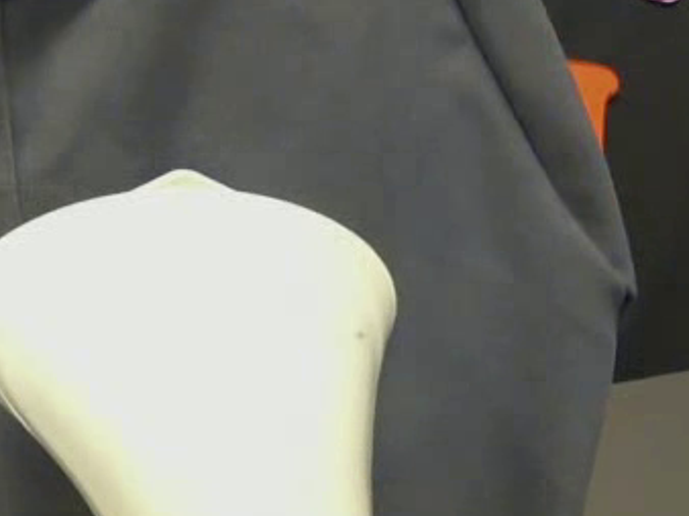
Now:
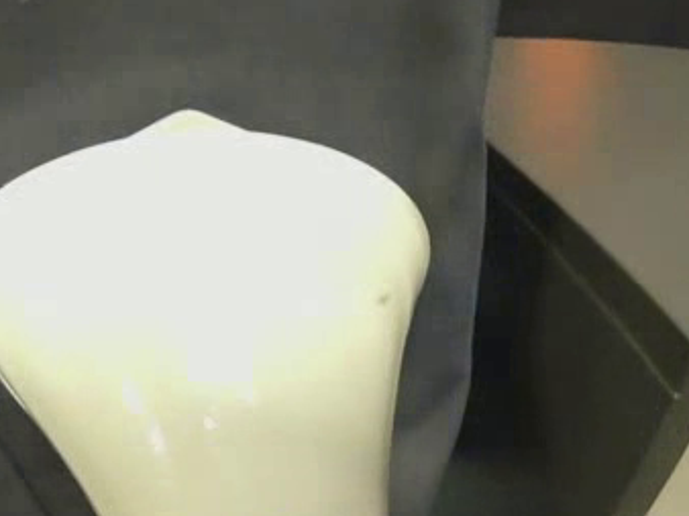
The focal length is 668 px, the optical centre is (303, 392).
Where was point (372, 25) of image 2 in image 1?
out of view
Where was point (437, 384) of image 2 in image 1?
out of view
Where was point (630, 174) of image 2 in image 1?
out of view
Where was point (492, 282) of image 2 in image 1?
out of view
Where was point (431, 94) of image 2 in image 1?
out of view
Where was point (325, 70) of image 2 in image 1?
out of view
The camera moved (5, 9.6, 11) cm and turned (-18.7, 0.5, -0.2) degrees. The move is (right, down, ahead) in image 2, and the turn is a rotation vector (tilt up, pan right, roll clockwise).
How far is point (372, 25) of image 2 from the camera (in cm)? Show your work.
In image 1: out of view, so can't triangulate
Depth by eye ≈ 12.6 cm
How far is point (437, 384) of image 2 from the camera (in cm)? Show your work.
In image 1: out of view, so can't triangulate
Depth by eye ≈ 19.2 cm
